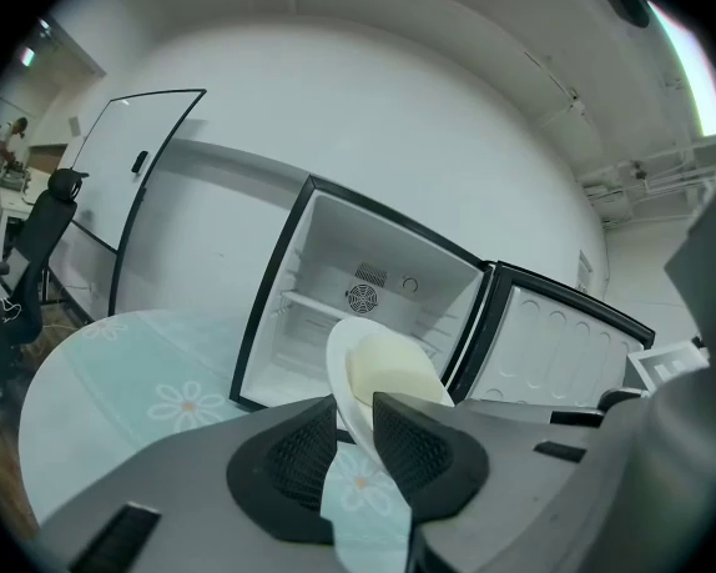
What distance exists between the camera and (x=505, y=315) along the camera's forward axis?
287 mm

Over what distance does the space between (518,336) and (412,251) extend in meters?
0.27

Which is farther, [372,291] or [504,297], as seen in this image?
[372,291]

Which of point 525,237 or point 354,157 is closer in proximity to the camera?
point 354,157

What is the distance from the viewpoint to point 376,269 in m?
0.53

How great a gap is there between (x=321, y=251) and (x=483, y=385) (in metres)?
0.48

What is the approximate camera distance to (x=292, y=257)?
330 mm

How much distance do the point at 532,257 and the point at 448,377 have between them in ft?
3.98

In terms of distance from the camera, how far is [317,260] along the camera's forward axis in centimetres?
50.6

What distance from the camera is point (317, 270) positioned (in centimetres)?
51.0

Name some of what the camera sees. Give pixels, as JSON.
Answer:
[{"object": "plate", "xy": [339, 362]}]

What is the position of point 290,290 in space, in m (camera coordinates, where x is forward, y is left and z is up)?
(0.393, 0.146, -0.007)

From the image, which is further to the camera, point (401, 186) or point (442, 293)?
point (401, 186)

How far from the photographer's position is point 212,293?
0.83 m

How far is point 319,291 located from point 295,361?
213 mm

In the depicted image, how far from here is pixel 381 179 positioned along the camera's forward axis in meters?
0.81

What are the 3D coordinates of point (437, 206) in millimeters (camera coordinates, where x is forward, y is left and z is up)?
(852, -385, 396)

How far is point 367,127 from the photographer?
79.1cm
